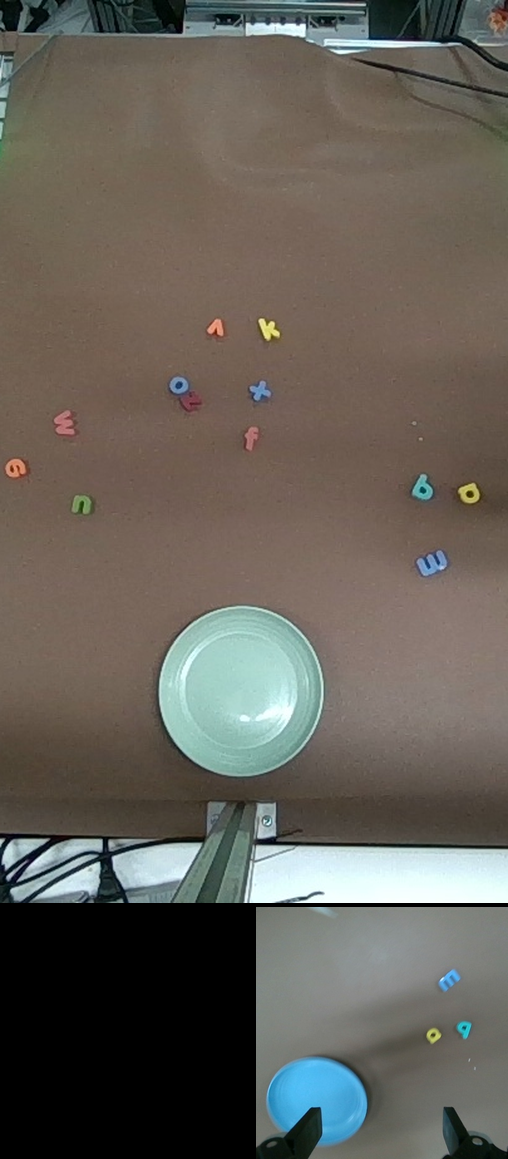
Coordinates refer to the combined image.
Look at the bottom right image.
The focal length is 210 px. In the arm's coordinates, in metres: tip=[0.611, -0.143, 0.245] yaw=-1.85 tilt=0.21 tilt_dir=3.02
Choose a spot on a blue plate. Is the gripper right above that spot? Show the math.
Blue plate: at (317, 1098)
Where the gripper would land: (386, 1028)
Offset right in the image ≈ -0.149 m
Offset up in the image ≈ -0.145 m
Image right, in the arm's axes = (cos(yaw), sin(yaw)) = (cos(-1.85), sin(-1.85)) = (-0.276, -0.961)
Image up, in the arm's axes = (-sin(yaw), cos(yaw)) = (0.961, -0.276)
Move = offset right × image right + offset up × image up = -0.149 × (-0.276, -0.961) + (-0.145) × (0.961, -0.276) = (-0.098, 0.183) m
Target = tip + move = (0.611, -0.143) + (-0.098, 0.183) = (0.513, 0.040) m
Distance to move = √((-0.098)² + 0.183²) = 0.208 m
Lined up (within 0.02 m)? 0.208 ≥ 0.02, so no
